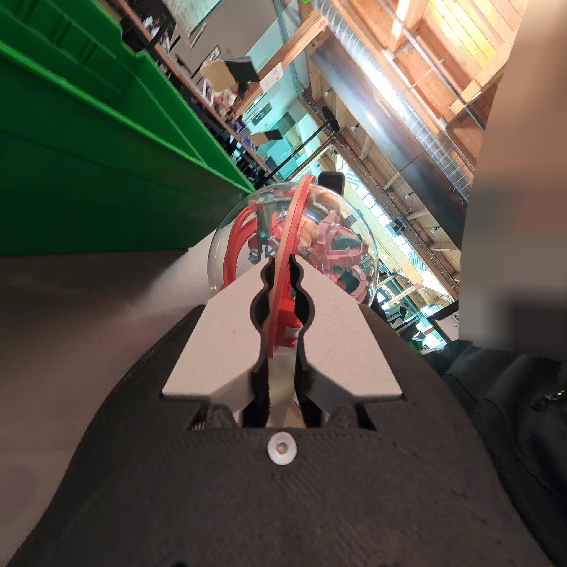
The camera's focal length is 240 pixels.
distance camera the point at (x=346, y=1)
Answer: 352.4 centimetres.
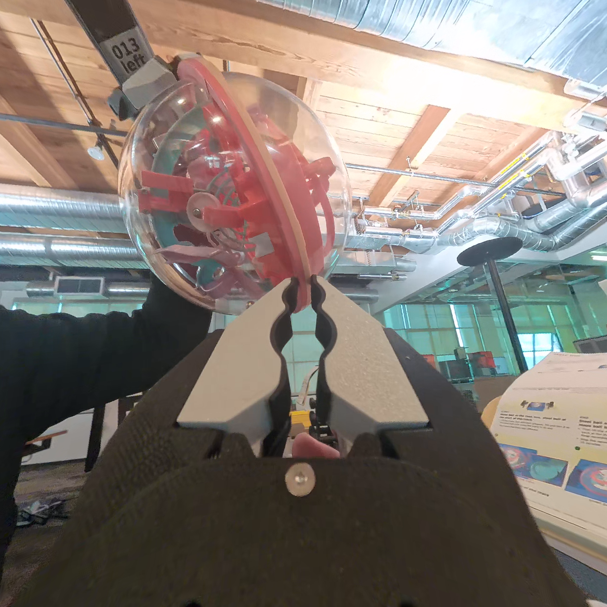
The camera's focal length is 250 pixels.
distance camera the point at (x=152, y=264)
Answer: 16.2 centimetres.
